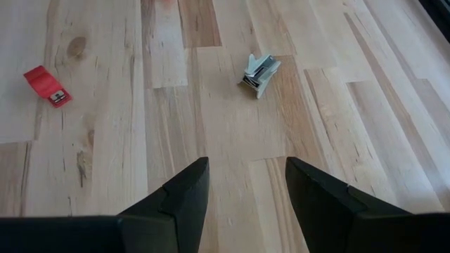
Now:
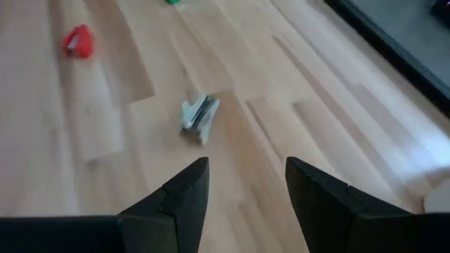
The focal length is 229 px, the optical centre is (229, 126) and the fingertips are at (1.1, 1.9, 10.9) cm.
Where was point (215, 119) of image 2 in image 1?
[273, 79]
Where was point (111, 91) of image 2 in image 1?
[183, 33]
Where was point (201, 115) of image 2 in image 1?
[262, 71]
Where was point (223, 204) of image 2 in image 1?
[265, 155]
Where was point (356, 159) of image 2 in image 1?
[402, 150]
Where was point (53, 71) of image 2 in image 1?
[136, 4]
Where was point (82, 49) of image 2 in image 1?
out of view
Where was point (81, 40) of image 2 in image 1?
out of view
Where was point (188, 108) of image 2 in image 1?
[253, 60]
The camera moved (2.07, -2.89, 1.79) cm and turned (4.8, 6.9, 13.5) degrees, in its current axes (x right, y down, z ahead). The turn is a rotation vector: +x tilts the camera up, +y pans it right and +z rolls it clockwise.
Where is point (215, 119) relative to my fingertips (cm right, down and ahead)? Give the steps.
Same point in image 1: (273, 79)
Lens distortion: small
Without the rotation = (273, 79) rotated by (-4.8, -6.9, -13.5) degrees = (235, 94)
Disparity in y = 94 - 119 = -25 px
Pixels from centre = 94 - 126 = -32 px
Depth = (focal length * move down - pixels from centre * move ahead) / disparity = (229 * (-2.89) - (-32) * 1.79) / (-25) = (-661.81 - (-57.28)) / (-25) = -604.53 / (-25) = 24.2 cm
Right of the camera = (x - centre x) * depth / focal length = (215 - 229) * 24.2 / 229 = -1.5 cm
Down from the camera = (y - centre y) * depth / focal length = (119 - 126) * 24.2 / 229 = -0.7 cm
From the fingertips = (right, down, depth) - fingertips = (-1.5, -0.7, 24.2) - (1.1, 1.9, 10.9) = (-2.6, -2.6, 13.3) cm
Would closing now pinch that exact spot? no
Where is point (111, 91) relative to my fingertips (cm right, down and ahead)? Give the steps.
Same point in image 1: (183, 33)
Lens distortion: small
Without the rotation = (183, 33) rotated by (-4.8, -6.9, -13.5) degrees = (137, 68)
Disparity in x = 137 - 111 = 26 px
Pixels from centre = 137 - 229 = -92 px
Depth = (focal length * move right - pixels from centre * move ahead) / disparity = (229 * 2.07 - (-92) * 1.79) / 26 = (474.03 - (-164.68)) / 26 = 638.71 / 26 = 24.6 cm
Right of the camera = (x - centre x) * depth / focal length = (111 - 229) * 24.6 / 229 = -12.7 cm
Down from the camera = (y - centre y) * depth / focal length = (91 - 126) * 24.6 / 229 = -3.8 cm
From the fingertips = (right, down, depth) - fingertips = (-12.7, -3.8, 24.6) - (1.1, 1.9, 10.9) = (-13.8, -5.7, 13.7) cm
Would closing now pinch that exact spot? no
